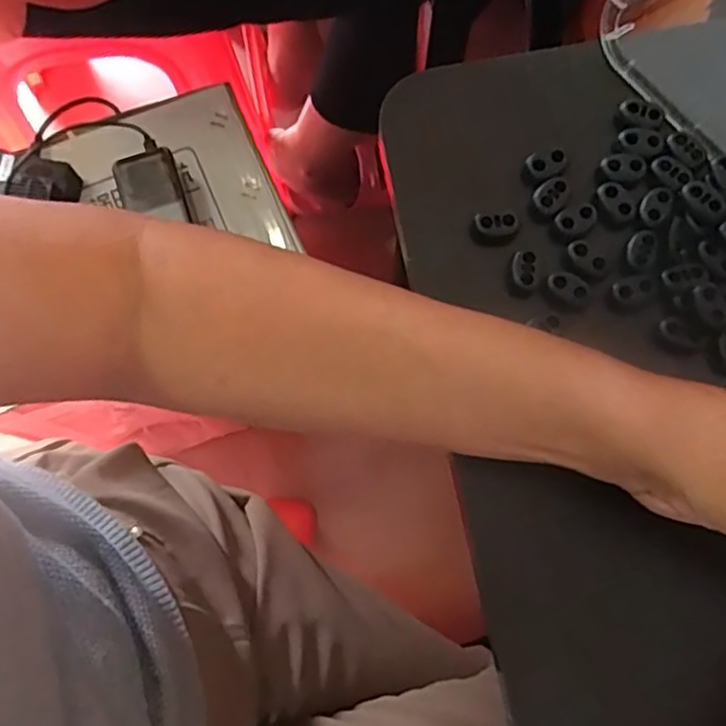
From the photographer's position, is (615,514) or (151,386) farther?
(615,514)

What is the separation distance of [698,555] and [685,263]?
0.136 metres

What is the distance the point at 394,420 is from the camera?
0.272 m

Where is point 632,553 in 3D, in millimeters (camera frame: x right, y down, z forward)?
(128, 91, 329)

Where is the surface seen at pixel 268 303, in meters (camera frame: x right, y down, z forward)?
(-0.035, -0.022, 0.259)

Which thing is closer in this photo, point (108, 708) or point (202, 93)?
point (108, 708)

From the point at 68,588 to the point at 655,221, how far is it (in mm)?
311

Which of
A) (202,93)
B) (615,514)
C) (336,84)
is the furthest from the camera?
(336,84)

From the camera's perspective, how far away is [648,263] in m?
0.317

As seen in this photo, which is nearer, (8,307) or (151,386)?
(8,307)

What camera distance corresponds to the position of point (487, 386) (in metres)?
0.247

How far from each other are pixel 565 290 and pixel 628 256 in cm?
3.5

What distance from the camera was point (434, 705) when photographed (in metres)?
0.423

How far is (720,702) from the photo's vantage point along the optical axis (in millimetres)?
304

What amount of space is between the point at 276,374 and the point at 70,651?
0.470 ft

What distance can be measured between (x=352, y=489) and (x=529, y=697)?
2.749 feet

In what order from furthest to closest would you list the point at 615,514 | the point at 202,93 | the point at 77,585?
the point at 202,93 > the point at 615,514 > the point at 77,585

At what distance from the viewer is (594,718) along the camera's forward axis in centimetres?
31.7

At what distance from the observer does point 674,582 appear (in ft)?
1.064

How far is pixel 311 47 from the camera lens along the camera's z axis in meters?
1.044

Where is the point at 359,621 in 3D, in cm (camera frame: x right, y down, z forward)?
(-0.2, 17.2, 46.1)

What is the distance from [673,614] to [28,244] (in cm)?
31.3

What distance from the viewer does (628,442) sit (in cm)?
23.6
